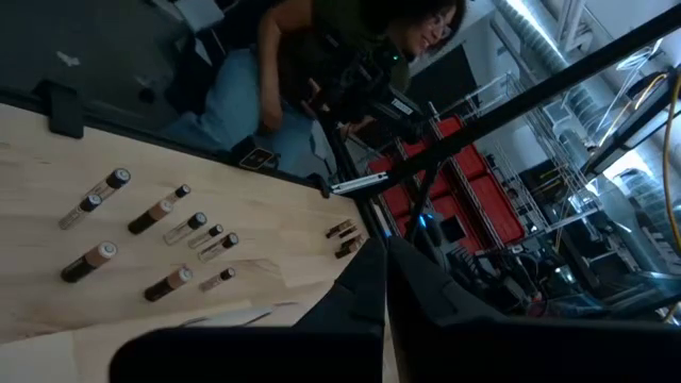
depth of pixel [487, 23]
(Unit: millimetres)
4395
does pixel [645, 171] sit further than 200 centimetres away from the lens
Yes.
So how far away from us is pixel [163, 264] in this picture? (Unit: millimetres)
340
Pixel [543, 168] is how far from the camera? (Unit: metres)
3.964
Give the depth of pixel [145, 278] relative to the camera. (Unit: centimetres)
31.6
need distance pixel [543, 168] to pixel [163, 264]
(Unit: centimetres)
441.2
